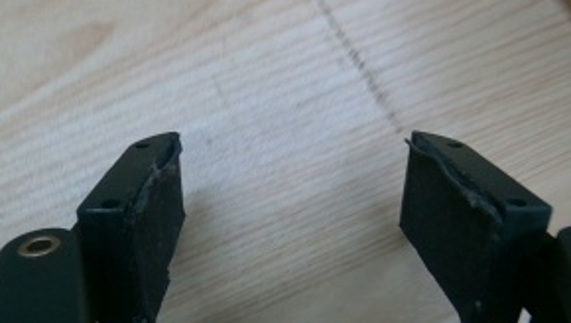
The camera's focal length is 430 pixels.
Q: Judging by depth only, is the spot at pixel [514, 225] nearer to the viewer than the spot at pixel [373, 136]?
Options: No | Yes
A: Yes
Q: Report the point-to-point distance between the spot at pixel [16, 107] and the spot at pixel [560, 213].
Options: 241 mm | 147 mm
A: 147 mm
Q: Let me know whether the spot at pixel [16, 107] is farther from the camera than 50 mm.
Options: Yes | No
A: Yes
